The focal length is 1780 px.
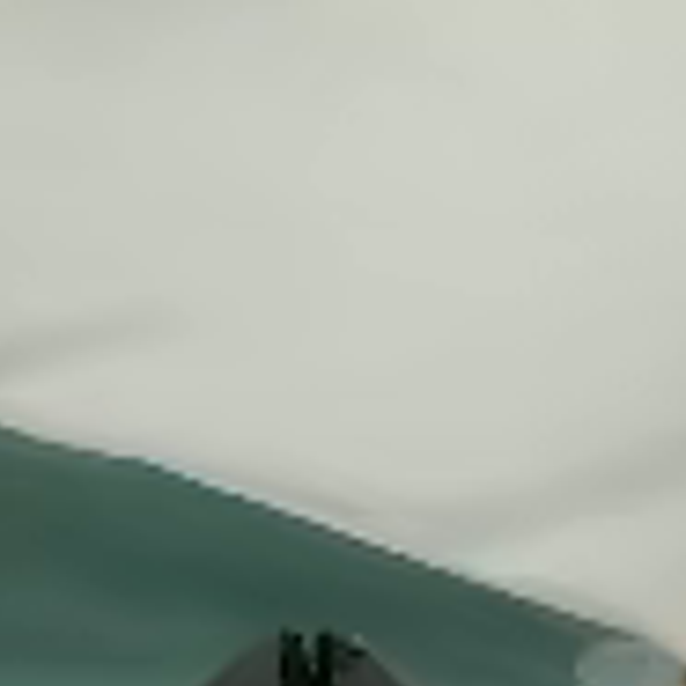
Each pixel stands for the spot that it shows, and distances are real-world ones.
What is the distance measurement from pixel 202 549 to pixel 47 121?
90 millimetres

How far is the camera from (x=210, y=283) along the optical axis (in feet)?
1.178

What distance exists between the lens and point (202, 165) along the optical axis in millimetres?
359

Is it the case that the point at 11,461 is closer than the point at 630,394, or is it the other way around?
the point at 11,461

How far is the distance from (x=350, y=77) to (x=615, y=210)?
0.086 meters

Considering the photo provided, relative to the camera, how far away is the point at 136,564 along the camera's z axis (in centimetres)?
34.6

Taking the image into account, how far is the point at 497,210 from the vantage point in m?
0.410

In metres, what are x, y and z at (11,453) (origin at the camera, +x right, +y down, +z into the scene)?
(-0.062, 0.021, 0.330)

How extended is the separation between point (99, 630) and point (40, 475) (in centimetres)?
3.3

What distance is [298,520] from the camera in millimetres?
371

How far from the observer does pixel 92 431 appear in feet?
1.118

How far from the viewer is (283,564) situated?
368 millimetres

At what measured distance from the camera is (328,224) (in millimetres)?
379

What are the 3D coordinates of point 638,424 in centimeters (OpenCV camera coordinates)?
(7.3, 2.0, 43.8)

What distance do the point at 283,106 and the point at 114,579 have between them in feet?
0.343

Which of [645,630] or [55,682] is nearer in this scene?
[55,682]

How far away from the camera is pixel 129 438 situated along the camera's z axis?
34.6 cm

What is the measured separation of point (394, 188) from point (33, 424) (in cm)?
10.3

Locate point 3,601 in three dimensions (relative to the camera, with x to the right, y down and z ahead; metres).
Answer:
(-0.063, 0.048, 0.327)

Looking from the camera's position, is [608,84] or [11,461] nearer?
[11,461]

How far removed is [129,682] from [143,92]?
0.116 m
